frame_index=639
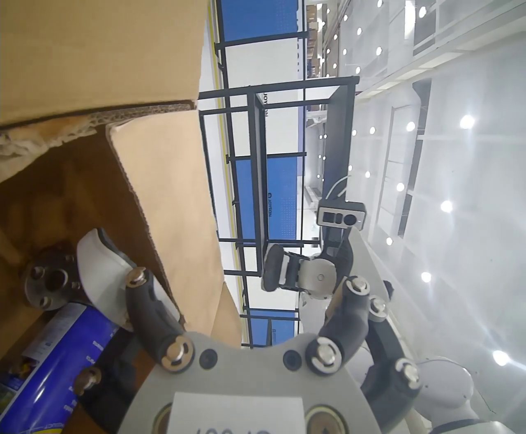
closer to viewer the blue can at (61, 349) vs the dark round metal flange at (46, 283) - the blue can
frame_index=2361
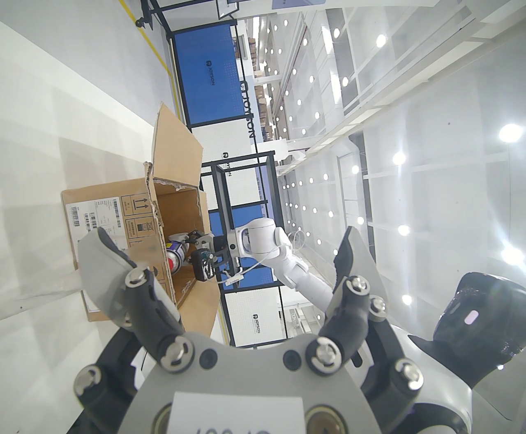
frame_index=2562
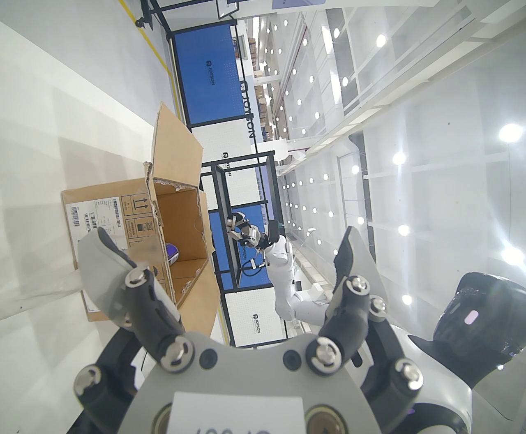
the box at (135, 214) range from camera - 31.4cm
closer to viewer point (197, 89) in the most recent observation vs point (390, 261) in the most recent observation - point (197, 89) in the most recent observation
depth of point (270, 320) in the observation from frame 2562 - 329.1cm
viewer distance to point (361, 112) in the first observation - 524.9cm
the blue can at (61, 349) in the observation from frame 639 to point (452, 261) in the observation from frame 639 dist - 541.0cm
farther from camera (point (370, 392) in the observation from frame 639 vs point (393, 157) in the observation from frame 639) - point (393, 157) in the observation from frame 639
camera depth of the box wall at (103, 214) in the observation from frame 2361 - 31.4cm
